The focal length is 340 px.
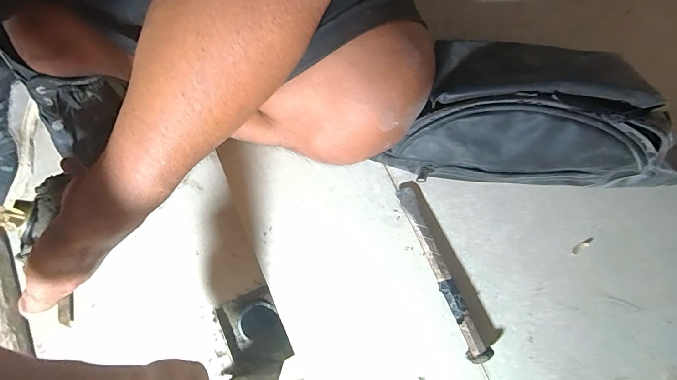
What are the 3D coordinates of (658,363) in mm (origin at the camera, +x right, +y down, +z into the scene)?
(329, 179, 345)

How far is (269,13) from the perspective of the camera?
7.93 inches

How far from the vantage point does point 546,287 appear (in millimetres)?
360

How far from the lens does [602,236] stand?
0.372 meters

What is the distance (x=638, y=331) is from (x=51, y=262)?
54.6cm

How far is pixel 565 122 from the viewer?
29.1 cm

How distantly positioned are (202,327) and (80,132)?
0.308 m

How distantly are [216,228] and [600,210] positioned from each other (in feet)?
1.593

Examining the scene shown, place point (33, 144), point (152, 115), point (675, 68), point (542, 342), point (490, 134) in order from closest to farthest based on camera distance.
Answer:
point (152, 115), point (490, 134), point (542, 342), point (675, 68), point (33, 144)

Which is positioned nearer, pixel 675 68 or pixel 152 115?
pixel 152 115

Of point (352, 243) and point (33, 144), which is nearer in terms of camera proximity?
point (352, 243)

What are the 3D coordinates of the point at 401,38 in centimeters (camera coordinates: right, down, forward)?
(4.8, -11.4, 25.7)

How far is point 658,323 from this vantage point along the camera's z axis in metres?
0.354

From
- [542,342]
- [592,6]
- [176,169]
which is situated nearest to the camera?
[176,169]

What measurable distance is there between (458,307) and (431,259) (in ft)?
0.174

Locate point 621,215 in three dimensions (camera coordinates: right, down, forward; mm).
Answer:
(316, 29, 376)

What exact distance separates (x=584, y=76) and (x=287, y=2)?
0.279 m

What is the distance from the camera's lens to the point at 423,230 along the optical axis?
0.359 metres

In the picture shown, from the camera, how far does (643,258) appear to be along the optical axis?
1.205 feet

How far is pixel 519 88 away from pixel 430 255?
180 millimetres

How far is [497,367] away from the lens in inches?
13.58

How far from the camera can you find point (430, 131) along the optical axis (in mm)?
328
